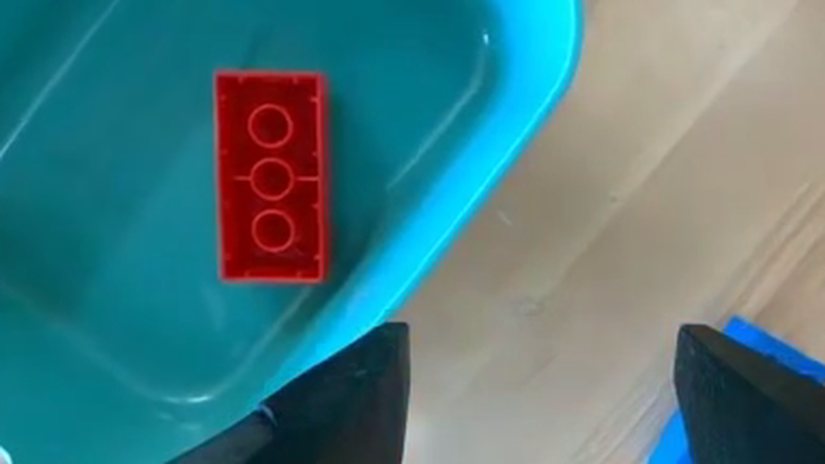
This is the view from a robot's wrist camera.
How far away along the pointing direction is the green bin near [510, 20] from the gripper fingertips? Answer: 128 mm
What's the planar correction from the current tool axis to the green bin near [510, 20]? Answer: left 5 mm, up 46 mm
